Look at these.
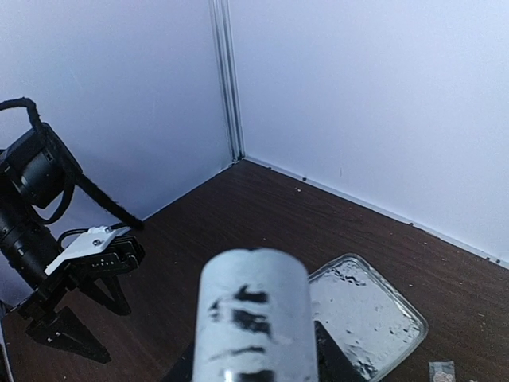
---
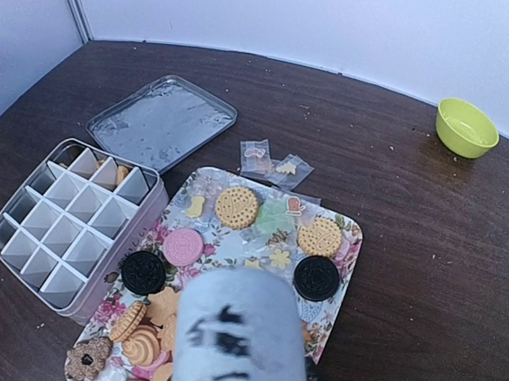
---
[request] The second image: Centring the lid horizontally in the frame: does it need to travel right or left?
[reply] right
